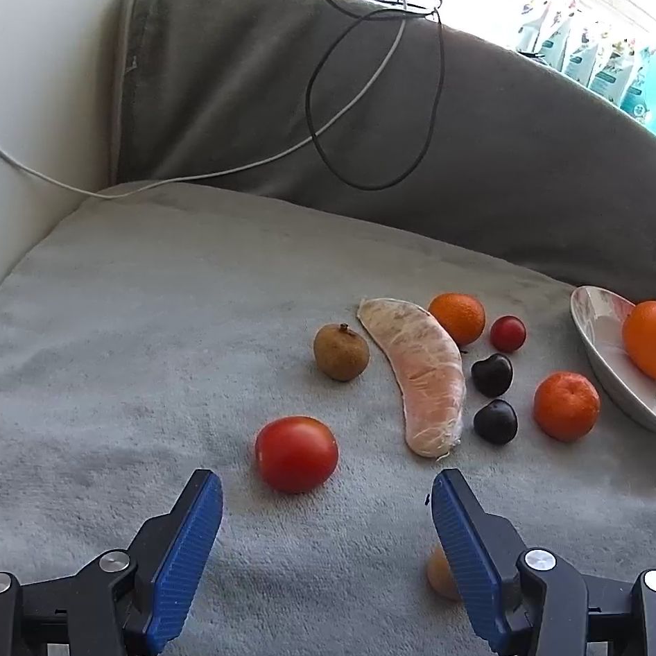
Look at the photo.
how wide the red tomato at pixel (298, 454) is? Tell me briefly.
Maybe 3.3cm.
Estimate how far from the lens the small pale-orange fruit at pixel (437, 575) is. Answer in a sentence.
The small pale-orange fruit at pixel (437, 575) sits about 14.5cm away.
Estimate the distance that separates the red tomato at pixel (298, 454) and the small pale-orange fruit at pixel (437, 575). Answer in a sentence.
I'd say 7.2cm.
